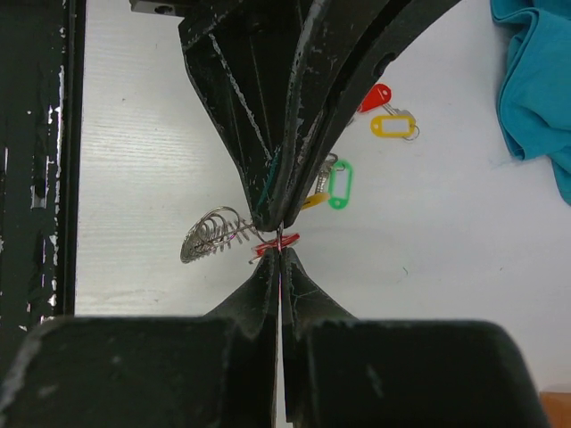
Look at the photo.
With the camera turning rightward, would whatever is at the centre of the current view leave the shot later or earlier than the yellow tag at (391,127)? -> earlier
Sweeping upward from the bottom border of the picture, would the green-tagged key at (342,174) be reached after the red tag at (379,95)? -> no
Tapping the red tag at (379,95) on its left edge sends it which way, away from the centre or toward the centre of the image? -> away from the centre
